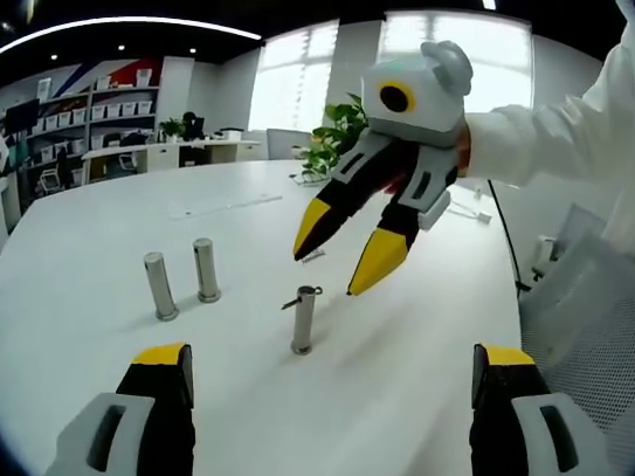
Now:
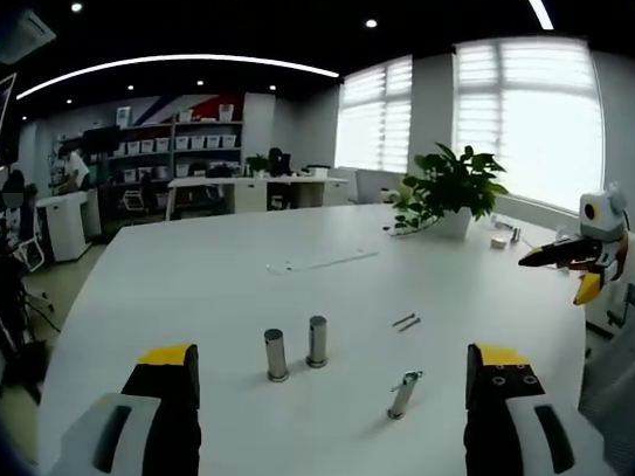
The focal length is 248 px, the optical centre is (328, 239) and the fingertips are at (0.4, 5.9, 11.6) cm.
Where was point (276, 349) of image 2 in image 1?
[160, 281]
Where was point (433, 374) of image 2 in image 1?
[341, 305]
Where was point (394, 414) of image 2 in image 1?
[299, 349]
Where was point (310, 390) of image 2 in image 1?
[202, 326]
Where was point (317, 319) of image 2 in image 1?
[201, 242]
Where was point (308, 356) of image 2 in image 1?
[199, 290]
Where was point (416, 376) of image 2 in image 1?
[314, 292]
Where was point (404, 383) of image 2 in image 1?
[298, 299]
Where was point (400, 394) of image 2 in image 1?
[299, 319]
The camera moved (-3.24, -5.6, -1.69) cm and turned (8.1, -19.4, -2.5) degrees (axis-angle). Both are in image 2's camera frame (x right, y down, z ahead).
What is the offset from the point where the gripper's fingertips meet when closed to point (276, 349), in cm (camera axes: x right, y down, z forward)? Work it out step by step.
Match in image 1: (160, 281)
Lens distortion: too large to triangulate
Depth by eye: about 23.2 cm
Right of the camera: about -5.2 cm
Down from the camera: about 11.2 cm
Offset = (right, down, depth) - fingertips = (-5.2, 11.2, 23.2) - (0.4, 5.9, 11.6) = (-5.6, 5.3, 11.6) cm
Between the fingers? no
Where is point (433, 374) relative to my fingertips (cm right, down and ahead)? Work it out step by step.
Match in image 1: (341, 305)
Lens distortion: too large to triangulate
Depth by eye: about 25.5 cm
Right of the camera: about 13.1 cm
Down from the camera: about 16.8 cm
Offset = (right, down, depth) - fingertips = (13.1, 16.8, 25.5) - (0.4, 5.9, 11.6) = (12.7, 10.9, 13.9) cm
Between the fingers? no
